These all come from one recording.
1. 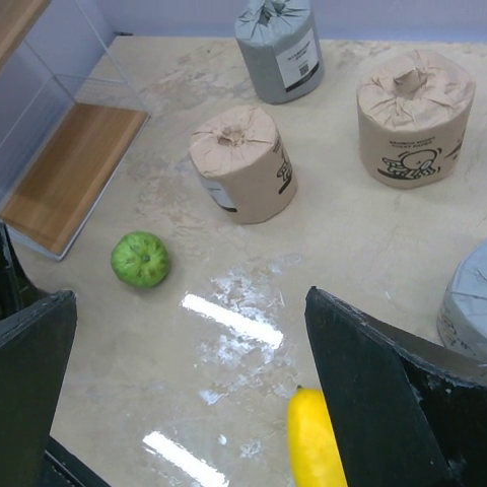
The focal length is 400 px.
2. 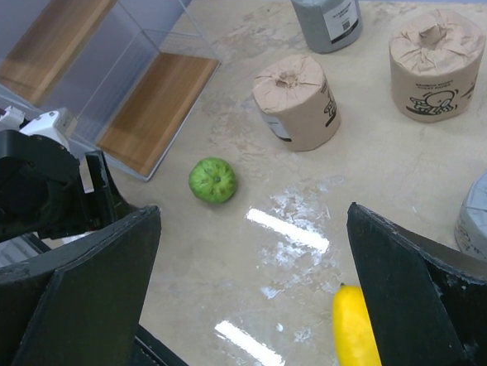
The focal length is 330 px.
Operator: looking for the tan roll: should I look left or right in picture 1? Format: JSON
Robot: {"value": "right"}
